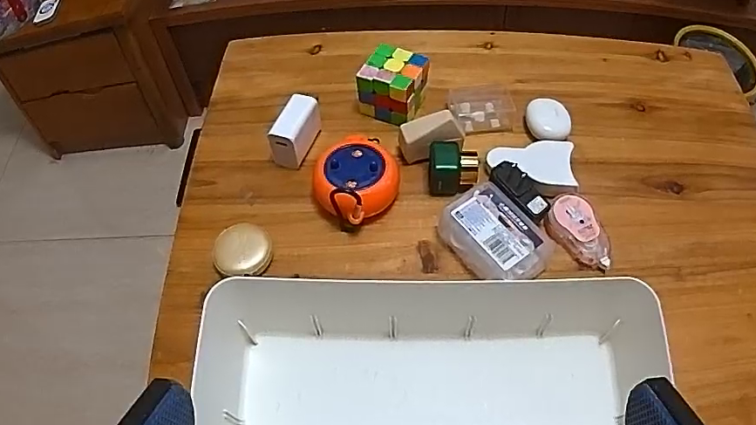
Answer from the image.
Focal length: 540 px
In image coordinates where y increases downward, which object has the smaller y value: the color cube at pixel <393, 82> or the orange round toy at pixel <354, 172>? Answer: the color cube
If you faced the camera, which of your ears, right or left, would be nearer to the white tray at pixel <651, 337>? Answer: left
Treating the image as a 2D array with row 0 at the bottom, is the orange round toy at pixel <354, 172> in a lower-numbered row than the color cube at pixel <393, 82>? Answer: yes
